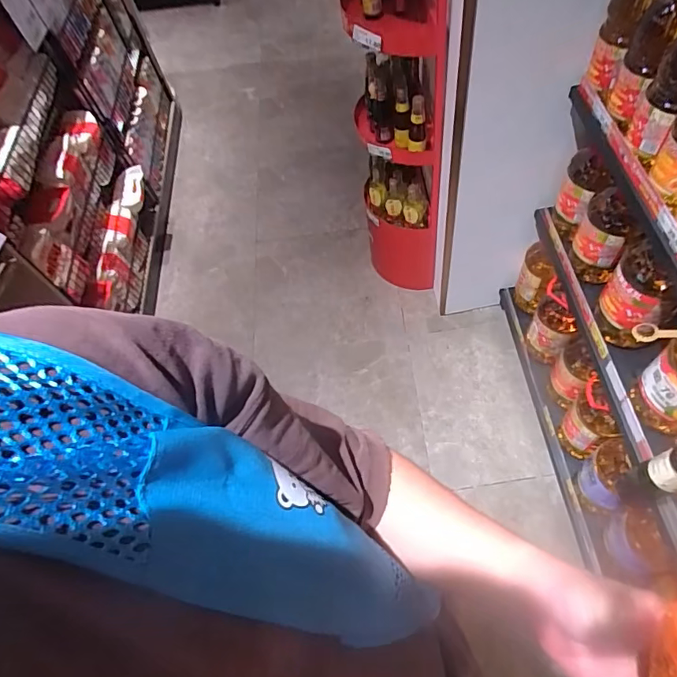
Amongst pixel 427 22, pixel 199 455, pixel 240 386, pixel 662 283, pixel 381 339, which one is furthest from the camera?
pixel 381 339

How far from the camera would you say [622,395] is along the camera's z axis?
1031 millimetres

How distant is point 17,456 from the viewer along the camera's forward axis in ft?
0.730

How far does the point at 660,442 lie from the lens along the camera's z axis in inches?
38.36

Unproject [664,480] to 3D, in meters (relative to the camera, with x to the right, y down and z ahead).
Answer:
(0.599, 0.258, 0.806)

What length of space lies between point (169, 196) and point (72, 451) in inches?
95.03

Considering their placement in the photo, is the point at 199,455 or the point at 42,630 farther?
the point at 199,455

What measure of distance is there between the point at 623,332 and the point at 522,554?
910mm

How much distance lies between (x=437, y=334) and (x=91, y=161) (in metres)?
1.370

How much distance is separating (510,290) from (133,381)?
1.607 meters

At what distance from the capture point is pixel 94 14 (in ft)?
6.583

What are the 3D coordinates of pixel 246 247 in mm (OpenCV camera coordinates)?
(-384, -406, 2141)

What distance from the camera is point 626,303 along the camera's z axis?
965 mm

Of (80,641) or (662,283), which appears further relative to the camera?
(662,283)

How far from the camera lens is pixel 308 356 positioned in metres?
1.840

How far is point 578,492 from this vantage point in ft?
4.206

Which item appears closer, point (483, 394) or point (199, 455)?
point (199, 455)

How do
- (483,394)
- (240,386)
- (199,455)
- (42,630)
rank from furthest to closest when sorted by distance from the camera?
(483,394) > (240,386) > (199,455) > (42,630)

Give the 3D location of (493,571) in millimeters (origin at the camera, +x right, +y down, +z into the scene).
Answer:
(126, 185, 371)

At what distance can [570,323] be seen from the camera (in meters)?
1.293

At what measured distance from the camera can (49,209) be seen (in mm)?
1609

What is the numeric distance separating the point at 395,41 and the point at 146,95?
5.303 ft

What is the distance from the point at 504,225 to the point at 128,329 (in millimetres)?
1522
